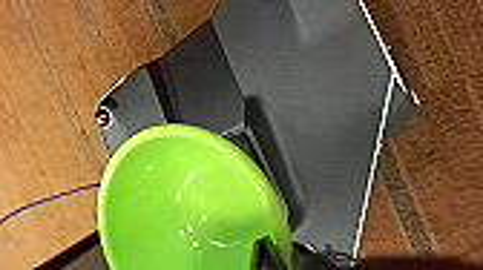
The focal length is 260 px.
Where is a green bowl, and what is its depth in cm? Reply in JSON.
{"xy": [191, 208], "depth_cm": 16.5}
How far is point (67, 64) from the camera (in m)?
1.09
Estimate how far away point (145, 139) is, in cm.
14.3
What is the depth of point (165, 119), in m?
0.57
